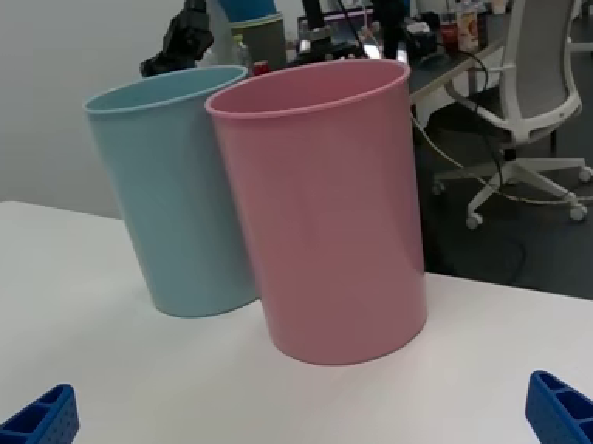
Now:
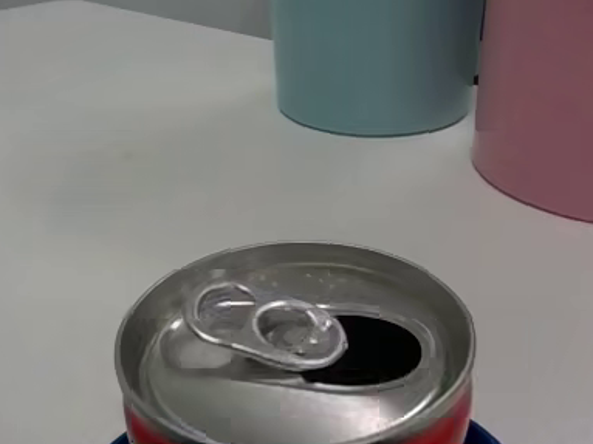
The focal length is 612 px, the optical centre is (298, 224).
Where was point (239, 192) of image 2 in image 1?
[116, 381]
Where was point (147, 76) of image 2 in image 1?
[63, 282]
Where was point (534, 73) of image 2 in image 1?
[268, 285]
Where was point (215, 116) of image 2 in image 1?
[108, 315]
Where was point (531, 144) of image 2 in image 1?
[281, 323]
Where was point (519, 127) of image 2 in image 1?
[273, 313]
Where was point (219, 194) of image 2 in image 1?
[104, 385]
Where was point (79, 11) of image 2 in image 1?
[12, 217]
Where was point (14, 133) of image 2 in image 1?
out of view
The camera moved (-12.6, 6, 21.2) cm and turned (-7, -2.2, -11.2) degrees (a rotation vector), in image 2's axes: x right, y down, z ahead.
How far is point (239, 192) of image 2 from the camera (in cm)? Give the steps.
Match in image 1: (116, 381)
Lens distortion: small
Corrected for the turn = (116, 381) rotated by (7, 2.2, 11.2) degrees = (126, 268)
Parallax in x = 126 − 239 = -113 px
Pixels from centre = 126 − 298 = -172 px
Depth = (focal length × move right − pixels from centre × move ahead) ÷ parallax = (612 × (-12.6) − (-172) × 21.2) ÷ (-113) = (-7711.2 − (-3646.4)) ÷ (-113) = -4064.8 ÷ (-113) = 36.0 cm
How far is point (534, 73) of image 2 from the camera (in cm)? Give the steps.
Match in image 1: (268, 285)
Lens distortion: small
Corrected for the turn = (268, 285) rotated by (7, 2.2, 11.2) degrees = (288, 206)
Parallax in x = 288 − 534 = -246 px
Pixels from centre = 288 − 298 = -10 px
Depth = (focal length × move right − pixels from centre × move ahead) ÷ parallax = (612 × (-12.6) − (-10) × 21.2) ÷ (-246) = (-7711.2 − (-212)) ÷ (-246) = -7499.2 ÷ (-246) = 30.5 cm
